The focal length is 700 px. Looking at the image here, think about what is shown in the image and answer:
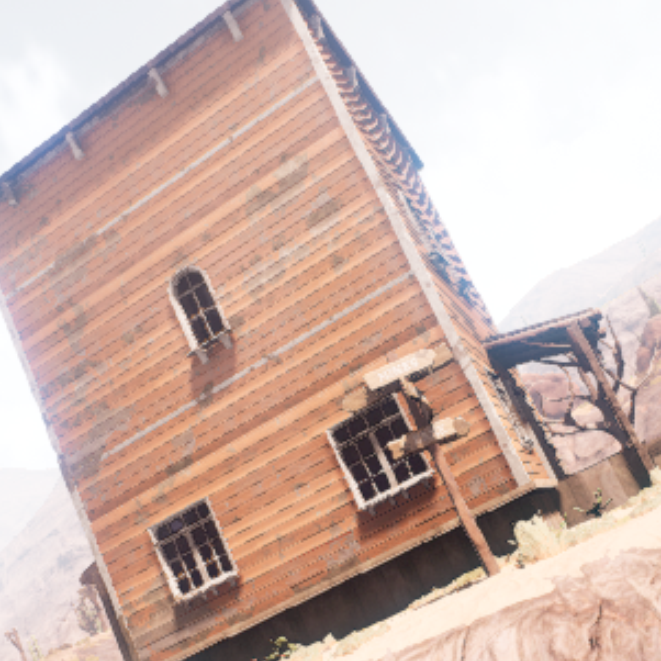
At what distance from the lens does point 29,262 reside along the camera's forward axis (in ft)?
50.8

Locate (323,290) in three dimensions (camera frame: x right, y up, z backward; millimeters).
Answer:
(-54, 602, -12611)

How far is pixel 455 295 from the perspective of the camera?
1432 cm

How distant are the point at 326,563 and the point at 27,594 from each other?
76625mm

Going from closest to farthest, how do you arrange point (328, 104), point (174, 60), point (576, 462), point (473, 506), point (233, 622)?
point (473, 506) < point (233, 622) < point (328, 104) < point (174, 60) < point (576, 462)

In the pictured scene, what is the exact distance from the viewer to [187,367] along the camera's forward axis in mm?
13455

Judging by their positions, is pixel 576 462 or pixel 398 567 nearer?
pixel 398 567

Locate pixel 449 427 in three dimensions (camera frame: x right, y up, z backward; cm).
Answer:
(164, -134, -941)

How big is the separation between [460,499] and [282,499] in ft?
13.6

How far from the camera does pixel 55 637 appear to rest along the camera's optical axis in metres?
63.4

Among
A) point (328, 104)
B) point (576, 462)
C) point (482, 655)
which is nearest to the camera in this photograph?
point (482, 655)

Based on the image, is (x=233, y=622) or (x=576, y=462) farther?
(x=576, y=462)

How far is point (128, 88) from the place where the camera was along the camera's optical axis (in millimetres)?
15024

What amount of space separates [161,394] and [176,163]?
4335 mm

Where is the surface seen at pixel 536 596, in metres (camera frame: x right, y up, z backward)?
(1.73, -2.23, -5.46)

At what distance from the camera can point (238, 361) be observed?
1305cm

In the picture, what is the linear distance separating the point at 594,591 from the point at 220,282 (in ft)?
32.0

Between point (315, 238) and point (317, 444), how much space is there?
361 cm

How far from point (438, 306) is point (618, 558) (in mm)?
6790

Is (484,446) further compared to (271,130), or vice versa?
(271,130)

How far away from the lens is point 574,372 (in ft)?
218

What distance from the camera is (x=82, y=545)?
75484 millimetres

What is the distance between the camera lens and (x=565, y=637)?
4851 mm
